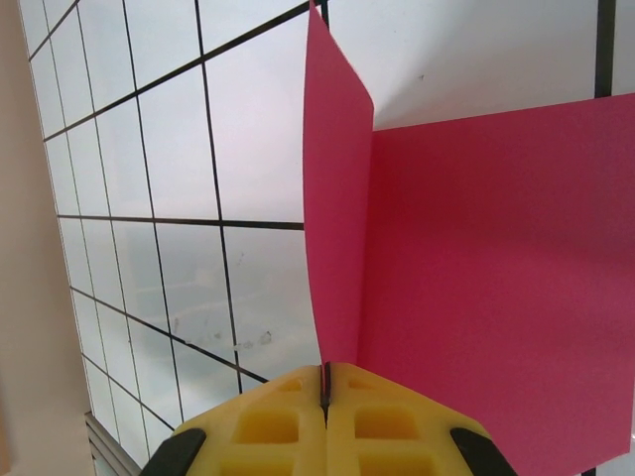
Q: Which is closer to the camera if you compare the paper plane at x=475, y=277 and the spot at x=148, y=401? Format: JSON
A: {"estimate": "paper plane at x=475, y=277"}
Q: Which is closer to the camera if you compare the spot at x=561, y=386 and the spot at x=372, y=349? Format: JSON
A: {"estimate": "spot at x=561, y=386"}
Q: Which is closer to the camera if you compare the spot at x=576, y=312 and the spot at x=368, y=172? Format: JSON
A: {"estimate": "spot at x=576, y=312"}
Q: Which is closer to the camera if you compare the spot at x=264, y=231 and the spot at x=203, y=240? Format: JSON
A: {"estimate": "spot at x=264, y=231"}
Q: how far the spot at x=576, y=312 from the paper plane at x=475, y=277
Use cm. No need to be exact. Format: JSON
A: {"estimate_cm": 3}
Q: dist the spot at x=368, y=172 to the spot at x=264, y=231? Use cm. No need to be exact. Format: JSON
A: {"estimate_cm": 9}
